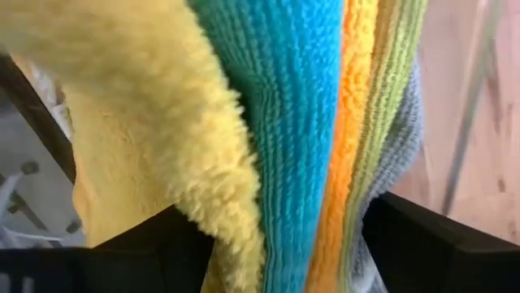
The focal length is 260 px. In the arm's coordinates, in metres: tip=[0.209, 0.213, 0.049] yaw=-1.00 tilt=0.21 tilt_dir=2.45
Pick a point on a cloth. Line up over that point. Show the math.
Cloth: at (327, 264)
Spot straight below the gripper: (289, 192)
Gap right in the image ≈ 0.015 m
Gap up in the image ≈ -0.004 m
Image right, in the arm's axes = (cos(yaw), sin(yaw)) = (cos(-1.00), sin(-1.00)) = (0.540, -0.841)
Image up, in the arm's axes = (-sin(yaw), cos(yaw)) = (0.841, 0.540)
Move = gap right × image right + gap up × image up = 0.015 × (0.540, -0.841) + (-0.004) × (0.841, 0.540) = (0.005, -0.015) m
New position = tip + move = (0.209, 0.213) + (0.005, -0.015) = (0.214, 0.198) m
Length of the move = √(0.005² + (-0.015)²) = 0.016 m
Lined up to begin with (within 0.02 m)? 0.016 < 0.02, so yes
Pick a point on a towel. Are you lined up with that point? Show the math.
Towel: at (163, 155)
Spot straight below the gripper: (289, 192)
Gap right in the image ≈ -0.029 m
Gap up in the image ≈ 0.033 m
Image right, in the arm's axes = (cos(yaw), sin(yaw)) = (cos(-1.00), sin(-1.00)) = (0.540, -0.841)
Image up, in the arm's axes = (-sin(yaw), cos(yaw)) = (0.841, 0.540)
Move = gap right × image right + gap up × image up = -0.029 × (0.540, -0.841) + 0.033 × (0.841, 0.540) = (0.012, 0.042) m
New position = tip + move = (0.209, 0.213) + (0.012, 0.042) = (0.221, 0.255) m
Length of the move = √(0.012² + 0.042²) = 0.044 m
Lined up (within 0.02 m)? 0.044 ≥ 0.02, so no
